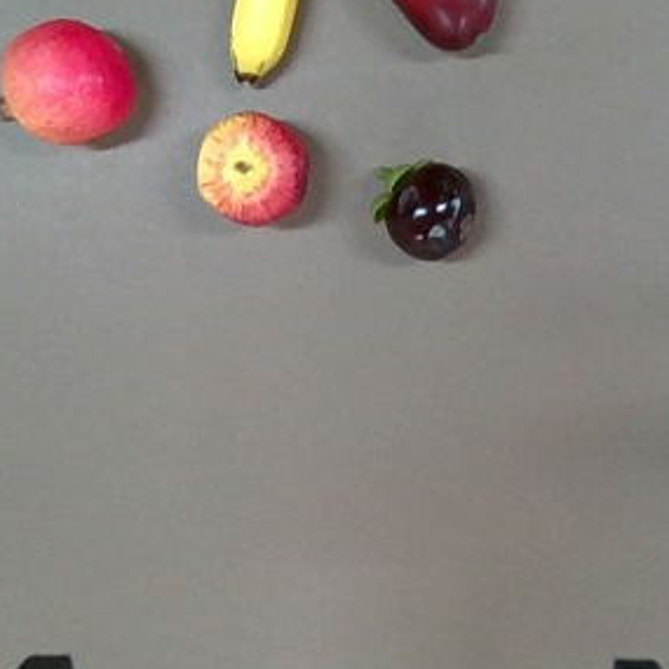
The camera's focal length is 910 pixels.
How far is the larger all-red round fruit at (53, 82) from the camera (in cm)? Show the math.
True size ≈ 7.8 cm
Edge pixels: (1, 82), (134, 82)
Size in pixels = 134 - 1 = 133 px
Depth = focal length * true size / size in pixels = 910 * 7.8 / 133 = 53.4 cm
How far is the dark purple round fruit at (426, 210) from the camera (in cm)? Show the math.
True size ≈ 6.6 cm
Edge pixels: (374, 210), (475, 210)
Size in pixels = 475 - 374 = 101 px
Depth = focal length * true size / size in pixels = 910 * 6.6 / 101 = 59.5 cm
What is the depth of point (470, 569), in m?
0.658
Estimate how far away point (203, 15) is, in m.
0.596
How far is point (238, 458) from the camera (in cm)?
65.1
